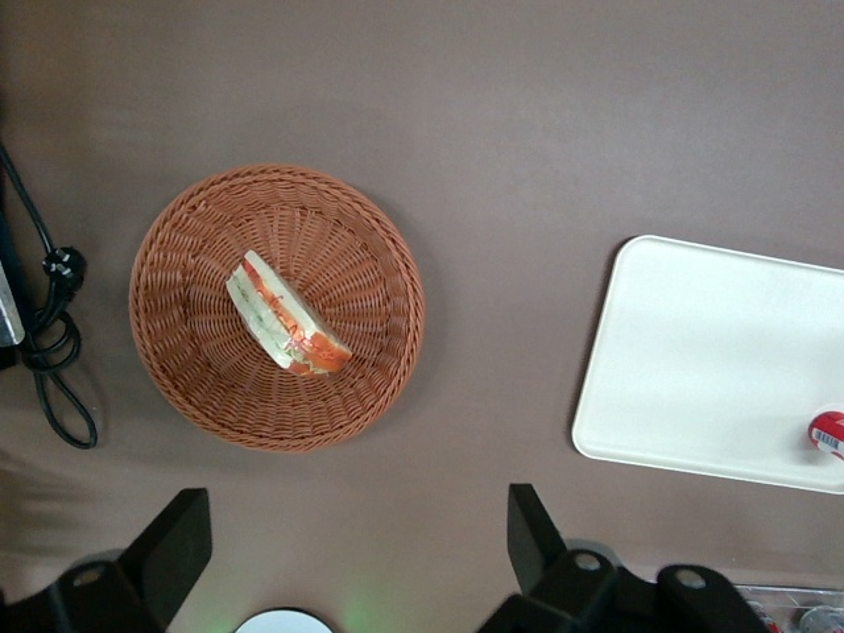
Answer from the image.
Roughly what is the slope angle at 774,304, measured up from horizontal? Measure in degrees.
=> 0 deg
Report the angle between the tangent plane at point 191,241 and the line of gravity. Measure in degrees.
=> 33 deg
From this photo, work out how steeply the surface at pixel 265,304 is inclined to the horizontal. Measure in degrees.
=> 46 deg
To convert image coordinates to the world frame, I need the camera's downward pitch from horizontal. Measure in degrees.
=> 77 deg
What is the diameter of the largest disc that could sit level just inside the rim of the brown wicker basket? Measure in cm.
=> 27.0 cm
